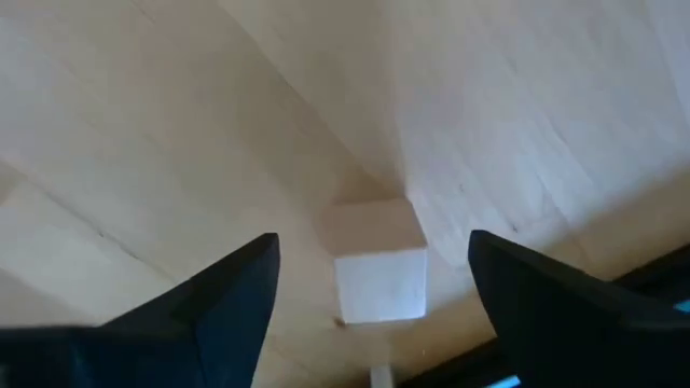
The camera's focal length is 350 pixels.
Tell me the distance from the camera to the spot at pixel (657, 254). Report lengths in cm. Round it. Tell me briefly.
Looks like 13 cm.

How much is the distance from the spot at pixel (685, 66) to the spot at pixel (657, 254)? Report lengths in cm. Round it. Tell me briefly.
approx 7 cm

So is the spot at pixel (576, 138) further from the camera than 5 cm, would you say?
Yes

